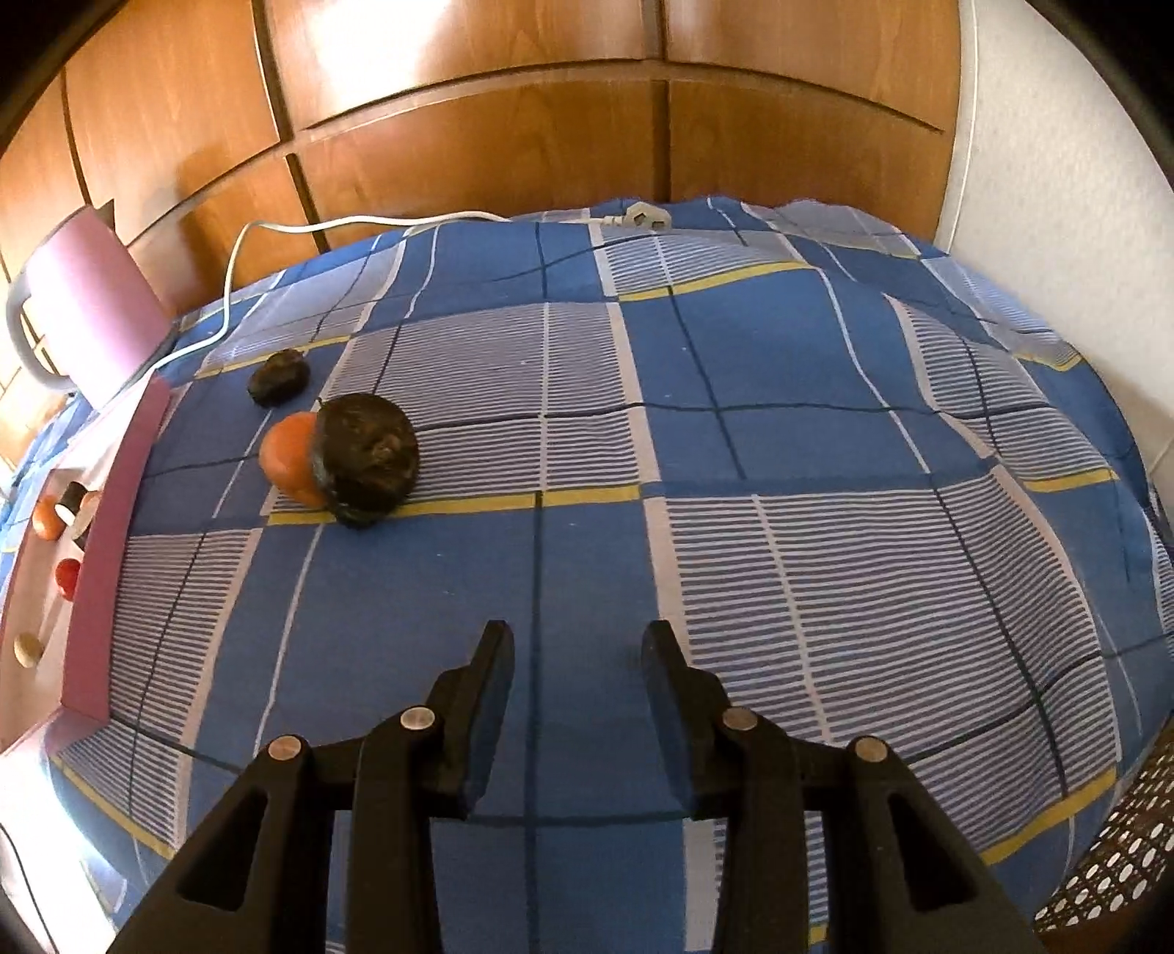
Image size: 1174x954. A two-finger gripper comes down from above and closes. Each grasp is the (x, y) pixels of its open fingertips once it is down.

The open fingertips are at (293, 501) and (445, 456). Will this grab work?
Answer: No

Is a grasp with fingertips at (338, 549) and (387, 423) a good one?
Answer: Yes

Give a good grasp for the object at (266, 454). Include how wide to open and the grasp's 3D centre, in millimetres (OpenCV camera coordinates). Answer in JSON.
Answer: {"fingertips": [[260, 492], [426, 498]], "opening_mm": 88, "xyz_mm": [-97, -7, 160]}

